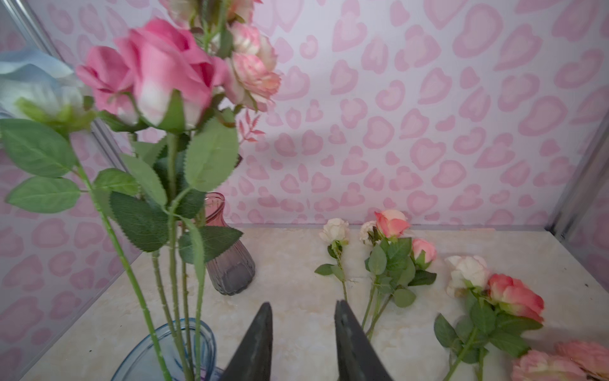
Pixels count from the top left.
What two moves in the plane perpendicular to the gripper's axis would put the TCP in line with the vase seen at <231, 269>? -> Left 0.152 m, down 0.267 m
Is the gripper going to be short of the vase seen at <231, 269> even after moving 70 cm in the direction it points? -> No
